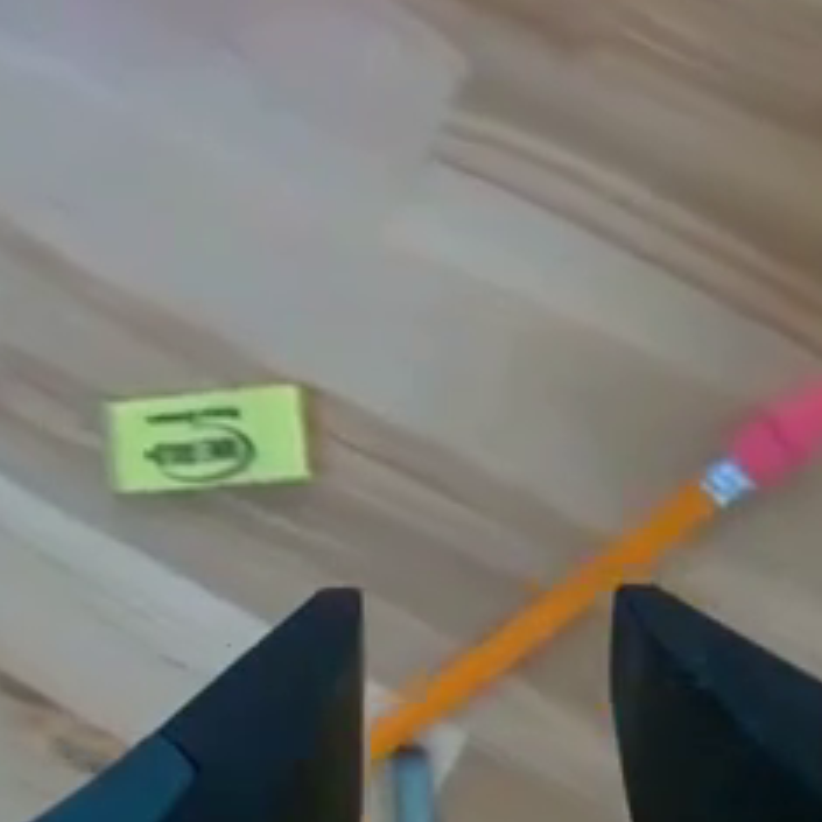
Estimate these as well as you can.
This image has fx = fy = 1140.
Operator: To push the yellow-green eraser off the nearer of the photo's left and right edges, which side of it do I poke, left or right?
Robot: right
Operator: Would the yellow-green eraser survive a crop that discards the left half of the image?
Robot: no
